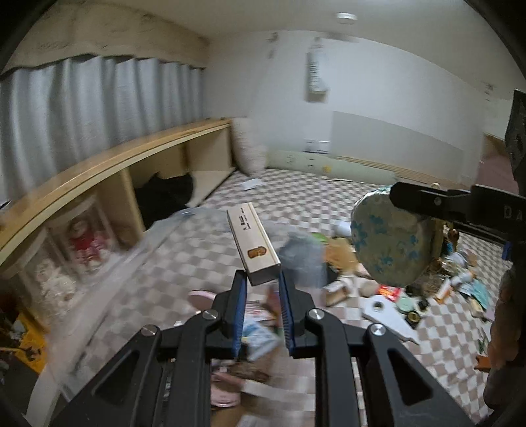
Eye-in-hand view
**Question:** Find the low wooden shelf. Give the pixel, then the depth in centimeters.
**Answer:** <108, 164>, 33.0 centimeters

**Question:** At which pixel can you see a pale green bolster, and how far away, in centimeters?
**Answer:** <329, 164>, 117.6 centimeters

